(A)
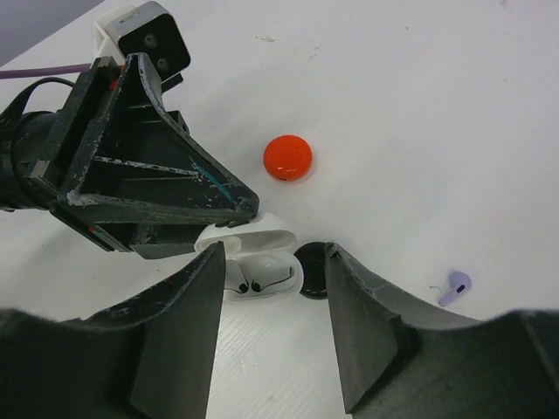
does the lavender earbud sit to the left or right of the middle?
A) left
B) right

B

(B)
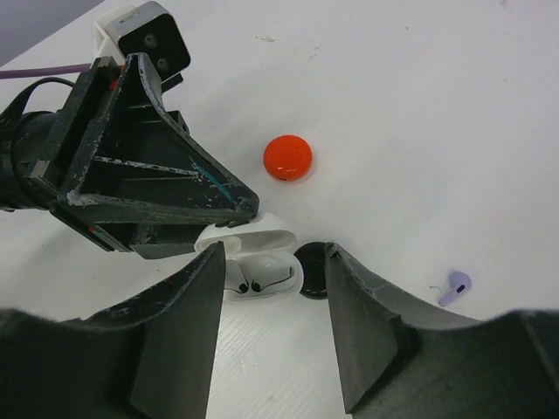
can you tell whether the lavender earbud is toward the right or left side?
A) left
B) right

B

